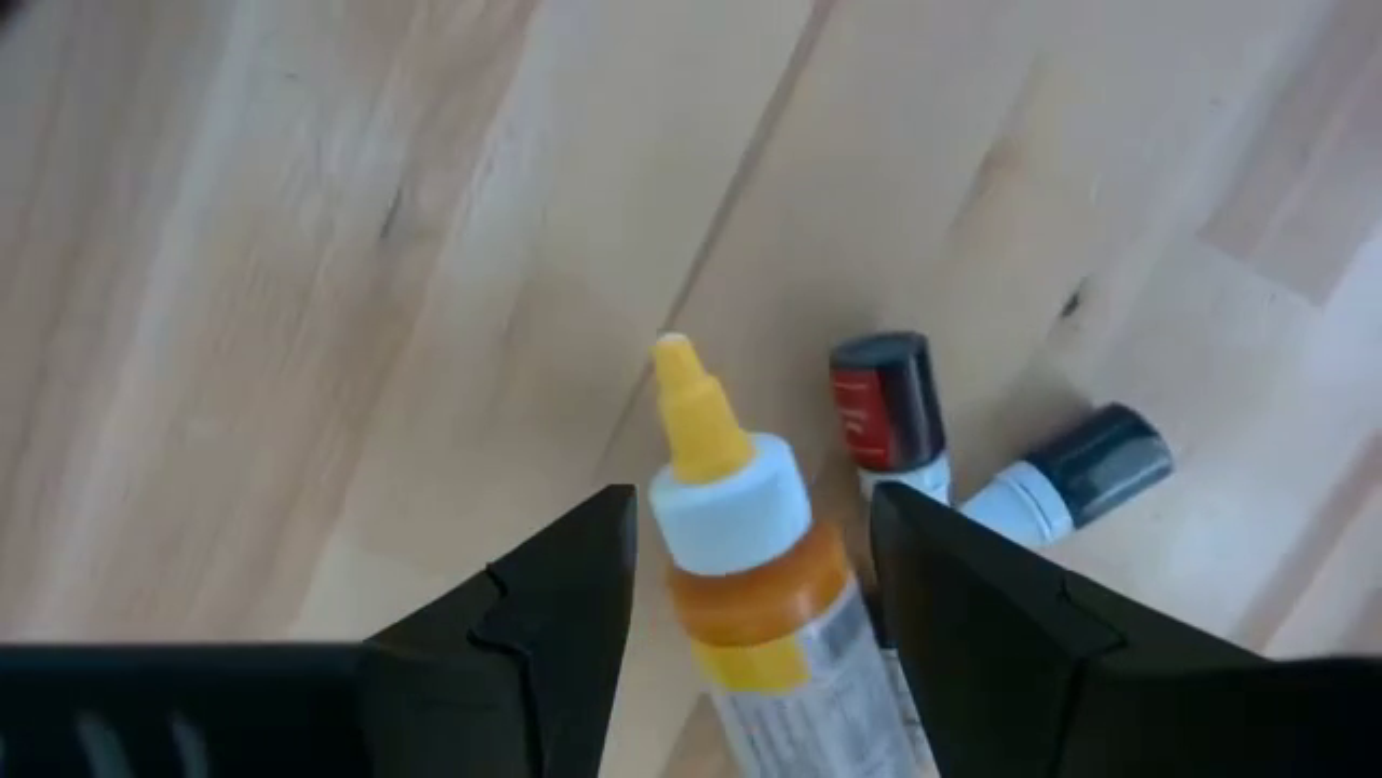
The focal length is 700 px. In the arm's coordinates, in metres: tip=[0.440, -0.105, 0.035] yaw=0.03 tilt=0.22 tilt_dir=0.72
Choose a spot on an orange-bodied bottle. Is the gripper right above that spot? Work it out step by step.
Orange-bodied bottle: pixel (765, 586)
Where the gripper would land: (746, 497)
Gap right in the picture ≈ 0.004 m
Gap up in the picture ≈ -0.015 m
Picture right, in the arm's axes = (cos(yaw), sin(yaw)) = (cos(0.03), sin(0.03)) = (1.000, 0.030)
Picture up, in the arm's axes = (-sin(yaw), cos(yaw)) = (-0.030, 1.000)
Move = gap right * picture right + gap up * picture up = 0.004 * (1.000, 0.030) + (-0.015) * (-0.030, 1.000) = (0.004, -0.015) m
New position = tip + move = (0.440, -0.105) + (0.004, -0.015) = (0.444, -0.120) m
Length of the move = sqrt(0.004^2 + (-0.015)^2) = 0.016 m
Lined up (within 0.02 m)? 0.016 < 0.02, so yes
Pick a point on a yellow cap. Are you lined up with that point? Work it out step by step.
Yellow cap: pixel (707, 439)
Where the gripper would land: (746, 497)
Gap right in the picture ≈ -0.006 m
Gap up in the picture ≈ 0.010 m
Picture right, in the arm's axes = (cos(yaw), sin(yaw)) = (cos(0.03), sin(0.03)) = (1.000, 0.030)
Picture up, in the arm's axes = (-sin(yaw), cos(yaw)) = (-0.030, 1.000)
Move = gap right * picture right + gap up * picture up = -0.006 * (1.000, 0.030) + 0.010 * (-0.030, 1.000) = (-0.006, 0.010) m
New position = tip + move = (0.440, -0.105) + (-0.006, 0.010) = (0.434, -0.095) m
Length of the move = sqrt((-0.006)^2 + 0.010^2) = 0.012 m
Lined up (within 0.02 m)? 0.012 < 0.02, so yes
